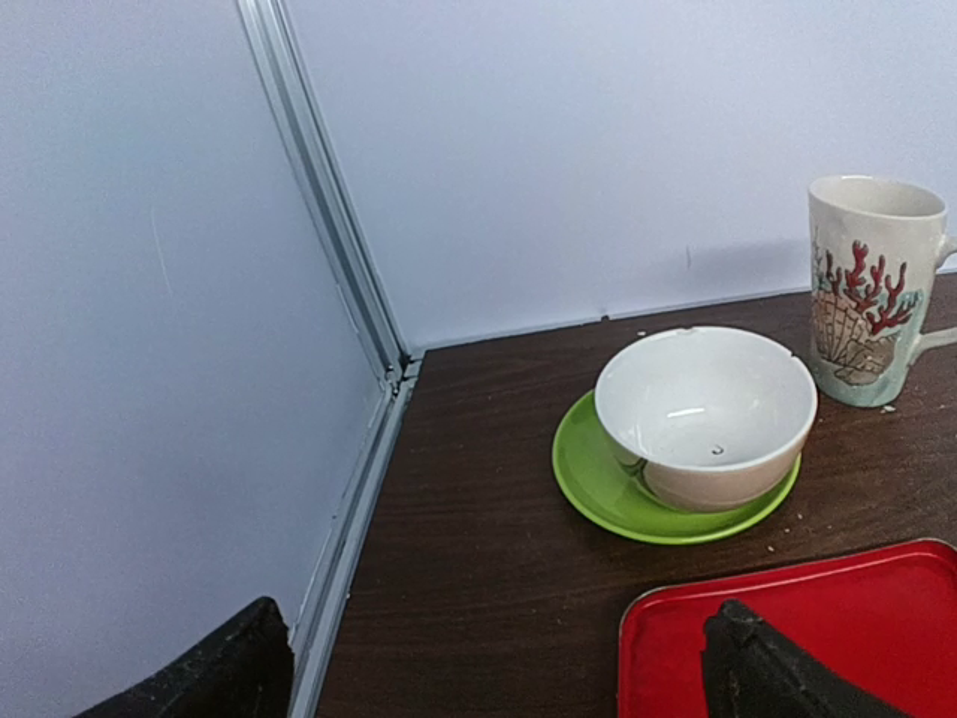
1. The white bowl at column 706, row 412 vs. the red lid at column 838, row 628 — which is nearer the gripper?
The red lid
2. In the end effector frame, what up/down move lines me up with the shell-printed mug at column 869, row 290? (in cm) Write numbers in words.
Up by three centimetres
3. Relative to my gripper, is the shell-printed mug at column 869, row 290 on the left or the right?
Right
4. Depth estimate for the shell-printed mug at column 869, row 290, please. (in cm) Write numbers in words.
Twenty-three centimetres
